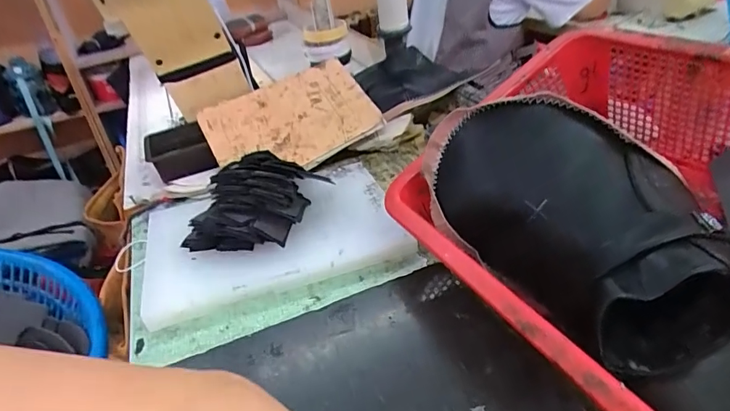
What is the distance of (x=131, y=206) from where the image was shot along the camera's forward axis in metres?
0.720

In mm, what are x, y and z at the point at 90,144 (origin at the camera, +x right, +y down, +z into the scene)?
(-1162, -257, 1915)

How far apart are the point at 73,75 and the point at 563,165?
6.387 feet

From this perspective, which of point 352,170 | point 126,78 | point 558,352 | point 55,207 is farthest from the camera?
point 126,78

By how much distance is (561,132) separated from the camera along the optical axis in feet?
1.188

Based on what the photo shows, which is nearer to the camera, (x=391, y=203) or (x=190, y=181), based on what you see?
(x=391, y=203)

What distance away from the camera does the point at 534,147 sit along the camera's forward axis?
1.218 feet

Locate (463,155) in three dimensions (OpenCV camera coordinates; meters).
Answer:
(0.092, -0.046, 0.423)

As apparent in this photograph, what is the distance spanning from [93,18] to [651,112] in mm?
2000

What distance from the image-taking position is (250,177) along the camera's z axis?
0.530 m

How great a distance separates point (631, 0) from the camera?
132.2 centimetres

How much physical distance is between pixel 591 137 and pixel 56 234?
130.3cm

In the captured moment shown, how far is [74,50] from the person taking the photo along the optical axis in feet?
6.442

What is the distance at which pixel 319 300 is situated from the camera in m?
0.483

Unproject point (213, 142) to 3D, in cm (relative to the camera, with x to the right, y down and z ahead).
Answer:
(-25.8, -10.7, 77.0)

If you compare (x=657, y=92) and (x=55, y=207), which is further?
(x=55, y=207)

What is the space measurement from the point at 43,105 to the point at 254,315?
5.809 ft

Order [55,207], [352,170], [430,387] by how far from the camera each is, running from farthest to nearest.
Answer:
[55,207], [352,170], [430,387]

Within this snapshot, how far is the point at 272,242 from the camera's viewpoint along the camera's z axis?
0.508 m

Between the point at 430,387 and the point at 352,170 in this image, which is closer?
the point at 430,387

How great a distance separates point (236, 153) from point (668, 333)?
64.5cm

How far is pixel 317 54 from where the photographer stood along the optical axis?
104.6cm

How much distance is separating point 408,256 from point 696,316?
0.273 meters
